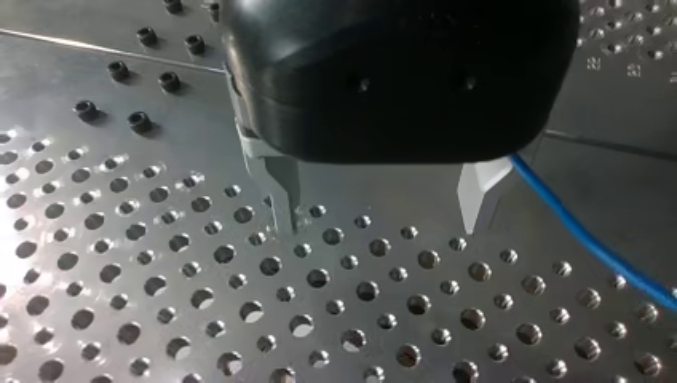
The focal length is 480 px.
Q: The point at [294, 256] — depth (centimetres)?
A: Approximately 19.5 cm.
Q: How far off is the point at [10, 246] from whoever took this picture (centimetres)?
A: Approximately 20.2 cm.
Q: Which is more close to camera, the point at [66, 144] or the point at [39, 339]?
A: The point at [39, 339] is nearer.
